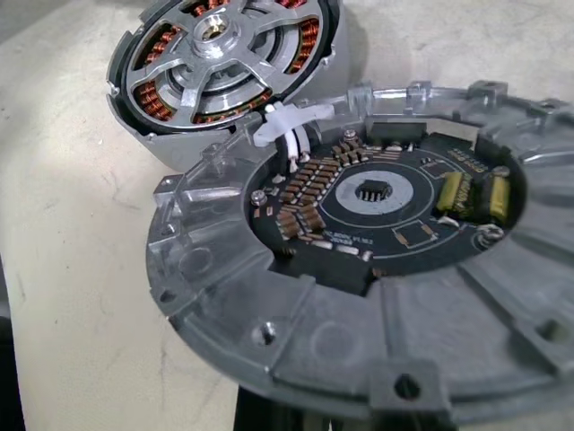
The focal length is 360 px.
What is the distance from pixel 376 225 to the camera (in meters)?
0.090

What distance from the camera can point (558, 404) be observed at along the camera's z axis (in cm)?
4.6

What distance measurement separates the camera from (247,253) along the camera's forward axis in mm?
82

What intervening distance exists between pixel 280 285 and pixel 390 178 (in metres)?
0.049

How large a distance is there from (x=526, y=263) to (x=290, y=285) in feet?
0.142

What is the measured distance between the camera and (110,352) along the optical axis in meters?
0.132

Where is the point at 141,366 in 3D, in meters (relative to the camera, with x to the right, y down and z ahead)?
(-0.050, 0.054, 0.126)

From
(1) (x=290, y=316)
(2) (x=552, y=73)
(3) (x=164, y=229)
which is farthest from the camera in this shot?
(2) (x=552, y=73)

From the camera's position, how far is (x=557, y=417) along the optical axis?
3.30 inches

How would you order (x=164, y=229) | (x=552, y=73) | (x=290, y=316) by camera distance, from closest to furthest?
(x=290, y=316) → (x=164, y=229) → (x=552, y=73)

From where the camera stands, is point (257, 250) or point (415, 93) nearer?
point (257, 250)

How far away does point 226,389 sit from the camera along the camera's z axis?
114 millimetres

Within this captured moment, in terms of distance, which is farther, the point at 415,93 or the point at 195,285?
the point at 415,93

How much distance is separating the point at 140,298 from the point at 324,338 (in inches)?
4.05

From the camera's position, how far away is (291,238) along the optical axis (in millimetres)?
91

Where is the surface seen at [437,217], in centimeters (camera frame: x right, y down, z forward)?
(3.9, 0.1, 8.9)

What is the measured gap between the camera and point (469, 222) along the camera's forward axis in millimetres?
85

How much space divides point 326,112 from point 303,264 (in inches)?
2.29

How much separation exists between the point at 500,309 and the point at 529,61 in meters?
0.139

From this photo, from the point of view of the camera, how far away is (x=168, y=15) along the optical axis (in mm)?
162

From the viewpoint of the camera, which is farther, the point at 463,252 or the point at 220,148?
the point at 220,148

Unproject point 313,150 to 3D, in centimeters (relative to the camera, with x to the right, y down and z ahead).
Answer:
(1.0, -2.1, 11.6)
